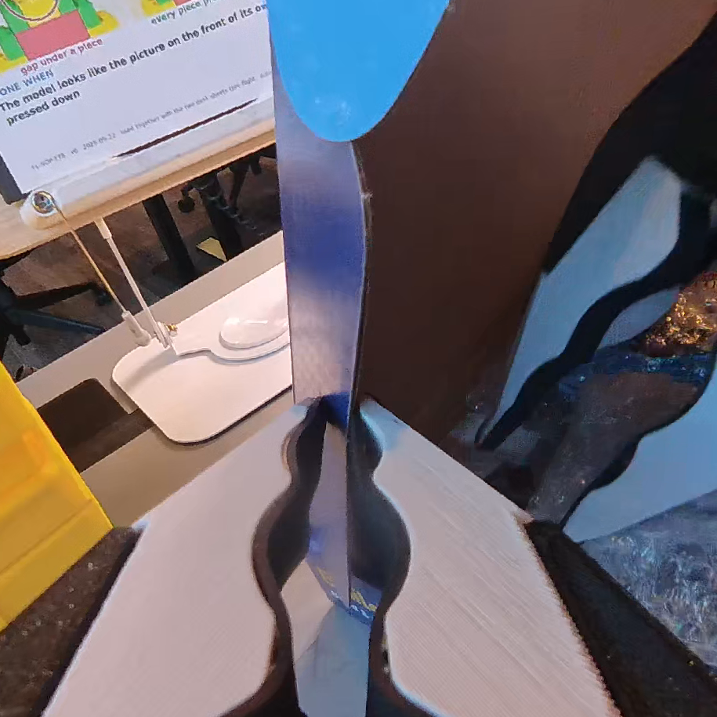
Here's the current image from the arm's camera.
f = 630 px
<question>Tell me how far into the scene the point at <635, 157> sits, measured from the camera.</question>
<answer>Its depth is about 18.2 cm.</answer>
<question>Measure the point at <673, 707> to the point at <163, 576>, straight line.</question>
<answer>It's about 6.5 cm.</answer>
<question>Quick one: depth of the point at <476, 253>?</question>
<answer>Depth: 21.2 cm.</answer>
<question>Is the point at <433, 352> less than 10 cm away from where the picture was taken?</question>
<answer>no</answer>
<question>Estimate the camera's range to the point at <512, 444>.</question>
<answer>27.5 cm, roughly.</answer>
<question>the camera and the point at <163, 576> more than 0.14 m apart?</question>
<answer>no</answer>
